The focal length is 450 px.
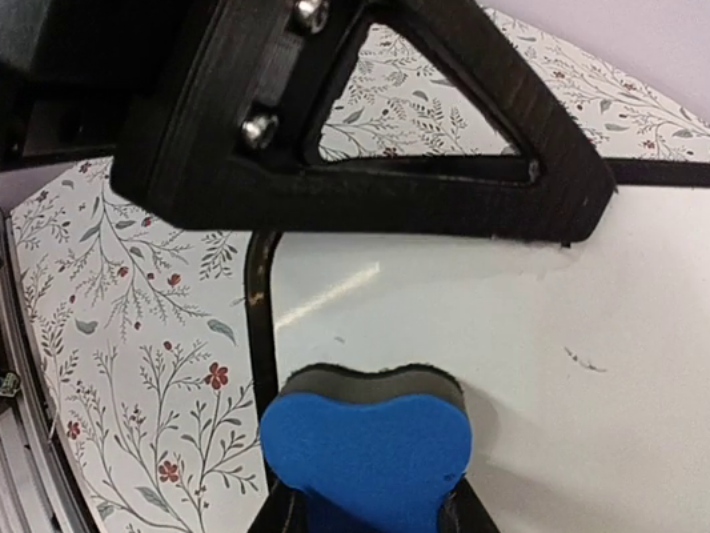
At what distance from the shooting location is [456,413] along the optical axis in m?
0.073

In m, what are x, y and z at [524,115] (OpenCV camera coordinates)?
(0.028, -0.025, 0.069)

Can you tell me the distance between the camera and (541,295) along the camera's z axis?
0.084 m

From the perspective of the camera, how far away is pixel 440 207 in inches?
2.95

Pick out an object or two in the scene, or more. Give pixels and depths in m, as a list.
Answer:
- blue eraser (364, 443): 0.075 m

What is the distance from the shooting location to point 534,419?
90 mm

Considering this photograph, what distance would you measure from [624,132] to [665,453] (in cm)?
42.3

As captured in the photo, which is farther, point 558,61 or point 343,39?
point 558,61

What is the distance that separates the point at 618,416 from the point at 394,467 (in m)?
0.054

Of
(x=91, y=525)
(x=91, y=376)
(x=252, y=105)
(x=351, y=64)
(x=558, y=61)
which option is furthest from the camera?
(x=558, y=61)

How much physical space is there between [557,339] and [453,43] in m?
0.060

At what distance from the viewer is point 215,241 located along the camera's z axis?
1.227ft

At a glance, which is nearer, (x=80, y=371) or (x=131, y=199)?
(x=131, y=199)

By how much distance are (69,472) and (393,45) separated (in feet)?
1.863

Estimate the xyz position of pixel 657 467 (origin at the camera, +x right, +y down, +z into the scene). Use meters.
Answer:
(0.075, 0.051, 0.089)

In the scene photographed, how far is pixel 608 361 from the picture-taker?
8.5 centimetres

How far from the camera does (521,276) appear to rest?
3.30 inches

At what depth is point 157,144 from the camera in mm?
63
